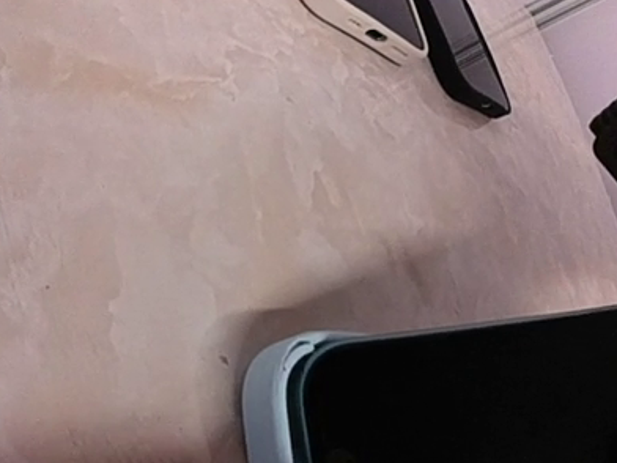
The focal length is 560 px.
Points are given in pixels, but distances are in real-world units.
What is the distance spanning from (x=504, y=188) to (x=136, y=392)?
0.237 m

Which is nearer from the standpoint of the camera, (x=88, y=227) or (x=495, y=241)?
(x=88, y=227)

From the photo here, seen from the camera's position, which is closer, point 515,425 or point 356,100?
point 515,425

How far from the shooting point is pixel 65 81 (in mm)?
107

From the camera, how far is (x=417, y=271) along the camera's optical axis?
0.182 metres

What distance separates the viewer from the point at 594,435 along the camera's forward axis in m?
0.115

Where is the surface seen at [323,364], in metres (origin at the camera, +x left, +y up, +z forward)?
(-0.003, -0.026, 0.108)

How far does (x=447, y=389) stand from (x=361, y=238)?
63mm

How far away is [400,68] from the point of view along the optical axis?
0.777 ft

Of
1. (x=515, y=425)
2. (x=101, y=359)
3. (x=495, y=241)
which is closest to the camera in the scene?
(x=101, y=359)

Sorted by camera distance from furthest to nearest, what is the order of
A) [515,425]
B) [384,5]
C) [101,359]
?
[384,5] → [515,425] → [101,359]

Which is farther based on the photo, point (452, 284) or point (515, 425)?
point (452, 284)

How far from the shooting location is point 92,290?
0.312 ft

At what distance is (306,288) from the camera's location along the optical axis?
5.41 inches

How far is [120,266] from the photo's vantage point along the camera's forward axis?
102 millimetres

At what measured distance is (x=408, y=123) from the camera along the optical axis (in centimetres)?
22.0

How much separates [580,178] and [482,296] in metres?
0.326

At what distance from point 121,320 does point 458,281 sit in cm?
13.8

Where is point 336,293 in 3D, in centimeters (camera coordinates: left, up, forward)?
(-0.7, -1.6, 14.5)

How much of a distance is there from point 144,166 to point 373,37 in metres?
0.133

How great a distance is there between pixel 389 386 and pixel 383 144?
4.28 inches

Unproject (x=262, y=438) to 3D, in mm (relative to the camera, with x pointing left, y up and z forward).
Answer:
(9, -39, 101)

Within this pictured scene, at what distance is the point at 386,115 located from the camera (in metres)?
0.208
